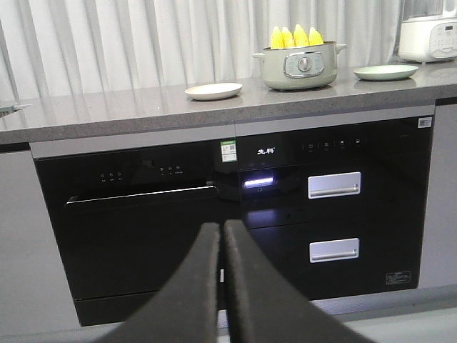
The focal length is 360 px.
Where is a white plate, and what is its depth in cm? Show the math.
Location: (207, 94)
Endpoints: (186, 94), (240, 89)
Apparent size = sqrt((240 - 186)^2 + (94 - 89)^2) = 54 px
True size ≈ 17.2 cm
Distance from the camera = focal length * true size / apparent size = 360 * 17.2 / 54 = 114.7 cm
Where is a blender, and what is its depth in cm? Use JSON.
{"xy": [429, 21], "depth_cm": 137.9}
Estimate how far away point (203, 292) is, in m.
0.08
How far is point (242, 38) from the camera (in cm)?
155.5
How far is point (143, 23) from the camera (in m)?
1.51
